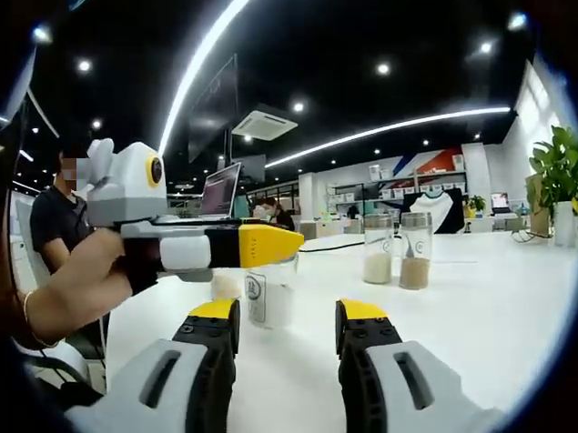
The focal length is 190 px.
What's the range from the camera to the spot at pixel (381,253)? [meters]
0.294 m
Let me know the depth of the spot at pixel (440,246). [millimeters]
502 mm
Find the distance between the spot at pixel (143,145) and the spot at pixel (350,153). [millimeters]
5899 mm
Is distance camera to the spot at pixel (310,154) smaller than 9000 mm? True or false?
true
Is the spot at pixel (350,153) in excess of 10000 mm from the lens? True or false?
false
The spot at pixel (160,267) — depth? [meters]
0.108 m
